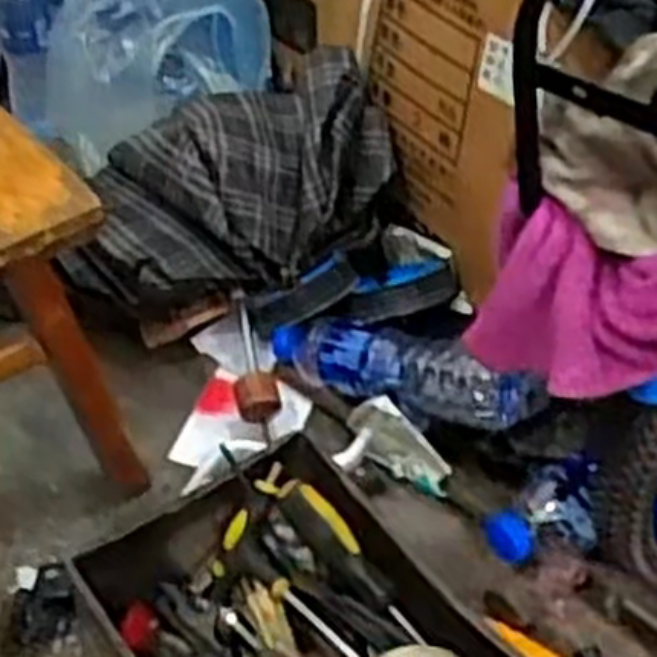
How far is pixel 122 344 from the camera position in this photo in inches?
42.29

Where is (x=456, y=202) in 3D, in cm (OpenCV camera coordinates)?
(11.6, -11.8, 106.3)

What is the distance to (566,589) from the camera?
2.915 ft

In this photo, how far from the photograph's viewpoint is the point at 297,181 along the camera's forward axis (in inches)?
41.98

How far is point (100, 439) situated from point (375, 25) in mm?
457

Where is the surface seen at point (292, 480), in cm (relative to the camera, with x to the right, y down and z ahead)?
(-2.8, 10.6, 83.2)

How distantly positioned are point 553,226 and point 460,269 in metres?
0.427

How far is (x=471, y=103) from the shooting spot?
3.239 ft

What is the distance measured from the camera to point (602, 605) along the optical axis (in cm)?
89.8

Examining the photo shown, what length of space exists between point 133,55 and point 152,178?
0.154m

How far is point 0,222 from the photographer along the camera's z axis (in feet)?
1.897

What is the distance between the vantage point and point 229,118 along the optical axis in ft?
3.405

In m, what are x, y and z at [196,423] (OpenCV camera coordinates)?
(-0.119, 0.084, 1.022)

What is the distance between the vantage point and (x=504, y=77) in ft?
3.065

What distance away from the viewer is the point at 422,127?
1049 mm
